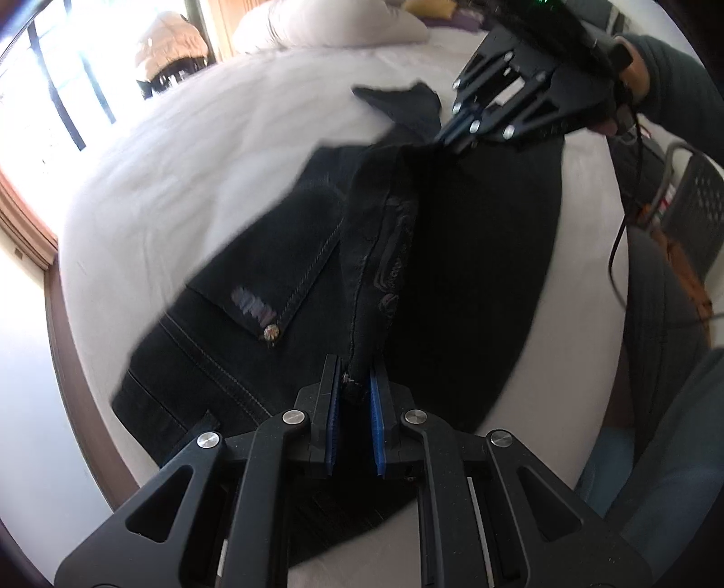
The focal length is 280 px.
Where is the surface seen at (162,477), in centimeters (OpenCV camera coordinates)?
(-4.9, 4.7, 4.6)

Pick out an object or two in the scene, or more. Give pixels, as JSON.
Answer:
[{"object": "white bed", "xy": [204, 149]}]

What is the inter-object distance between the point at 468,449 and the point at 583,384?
0.21m

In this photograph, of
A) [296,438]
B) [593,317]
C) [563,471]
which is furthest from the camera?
[593,317]

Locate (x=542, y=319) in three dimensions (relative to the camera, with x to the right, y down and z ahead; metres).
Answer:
(0.174, 0.026, 0.217)

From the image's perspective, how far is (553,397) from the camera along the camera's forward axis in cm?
18.2

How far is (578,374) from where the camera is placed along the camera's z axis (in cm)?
18.6

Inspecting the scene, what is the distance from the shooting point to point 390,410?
8.1cm

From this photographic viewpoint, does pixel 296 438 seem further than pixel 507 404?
No

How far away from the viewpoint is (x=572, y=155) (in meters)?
0.36

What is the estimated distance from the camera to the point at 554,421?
0.565 ft

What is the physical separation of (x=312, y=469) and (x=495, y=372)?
183 mm

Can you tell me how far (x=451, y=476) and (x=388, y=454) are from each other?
0.064 ft

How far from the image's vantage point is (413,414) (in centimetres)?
7.8

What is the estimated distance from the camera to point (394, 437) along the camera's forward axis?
0.07 metres

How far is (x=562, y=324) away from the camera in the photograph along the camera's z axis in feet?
0.69

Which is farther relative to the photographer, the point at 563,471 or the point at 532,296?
the point at 532,296

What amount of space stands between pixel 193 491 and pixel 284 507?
2.2 centimetres
